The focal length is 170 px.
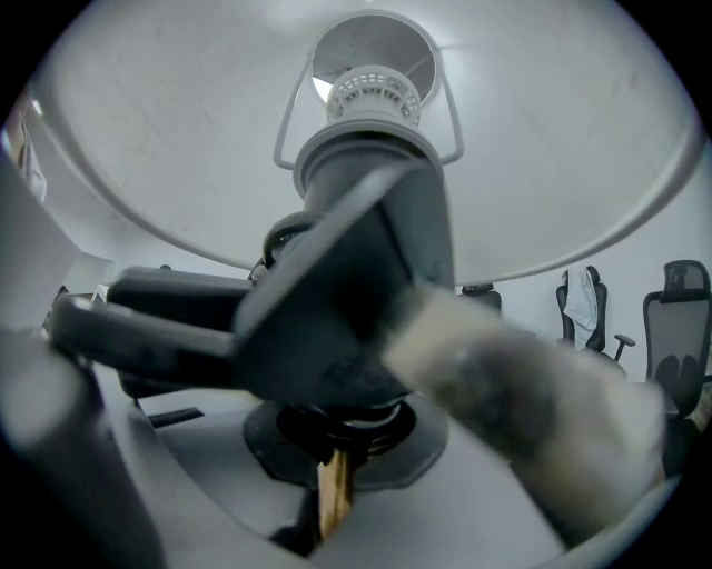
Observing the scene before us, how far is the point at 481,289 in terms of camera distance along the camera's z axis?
1.523 meters

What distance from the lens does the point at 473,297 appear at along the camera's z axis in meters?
1.521
